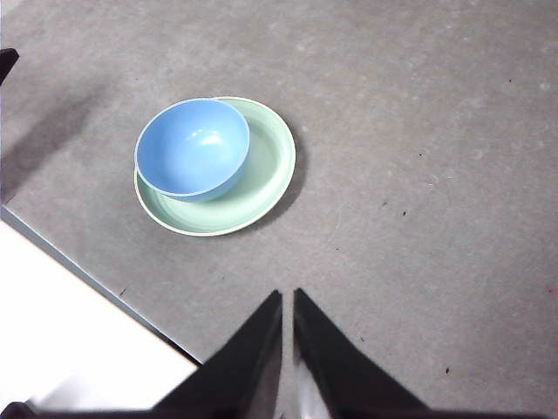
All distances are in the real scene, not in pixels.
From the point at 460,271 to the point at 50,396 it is 44 centimetres.
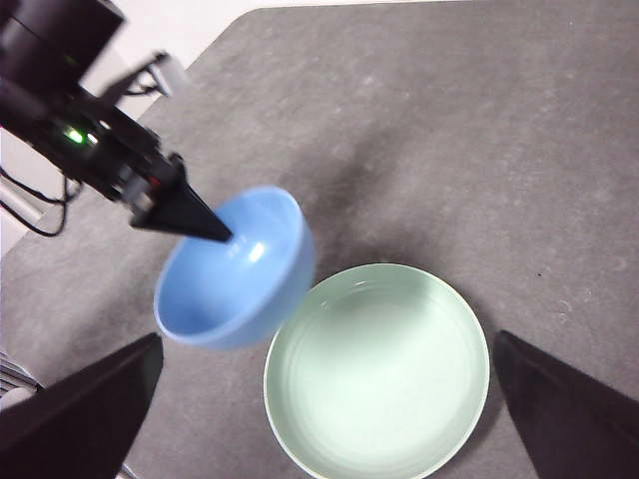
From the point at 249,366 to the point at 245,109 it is 46 centimetres.
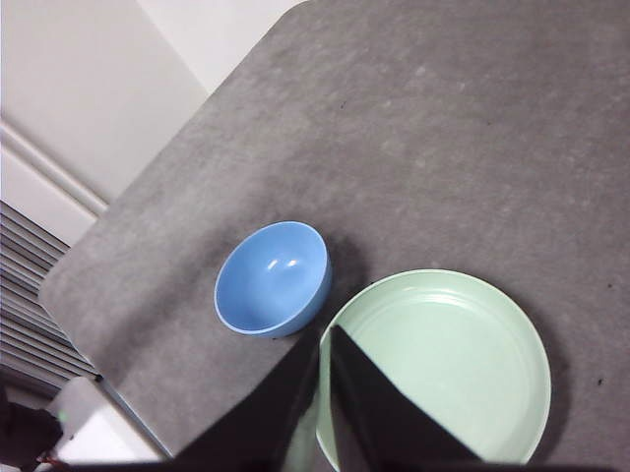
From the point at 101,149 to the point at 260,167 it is 79 centimetres.
